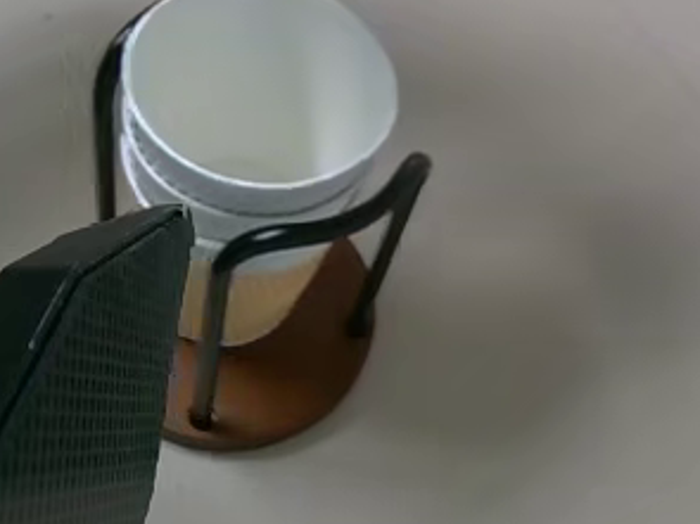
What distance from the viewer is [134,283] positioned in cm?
8.8

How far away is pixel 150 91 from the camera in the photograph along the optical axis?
23.6 centimetres

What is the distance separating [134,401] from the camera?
8.8 cm

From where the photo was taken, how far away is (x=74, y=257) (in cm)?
8.2

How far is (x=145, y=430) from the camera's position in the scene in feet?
0.301

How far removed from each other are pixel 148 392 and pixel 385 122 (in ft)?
0.515

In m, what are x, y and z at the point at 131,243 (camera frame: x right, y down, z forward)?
(-0.020, -0.002, 0.088)

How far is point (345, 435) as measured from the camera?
33.5cm

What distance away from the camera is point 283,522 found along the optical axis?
31.8cm

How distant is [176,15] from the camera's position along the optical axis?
0.242m

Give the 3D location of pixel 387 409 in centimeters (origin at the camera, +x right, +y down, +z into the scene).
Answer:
(1.4, 5.2, 34.3)

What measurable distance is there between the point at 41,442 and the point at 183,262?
3.7 cm

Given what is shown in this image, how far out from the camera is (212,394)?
0.307m

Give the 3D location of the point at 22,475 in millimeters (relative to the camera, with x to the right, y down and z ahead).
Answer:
(-22, 14, 67)

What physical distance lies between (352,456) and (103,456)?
0.258 meters

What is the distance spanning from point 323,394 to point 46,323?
0.264m

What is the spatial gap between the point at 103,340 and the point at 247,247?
0.151 m
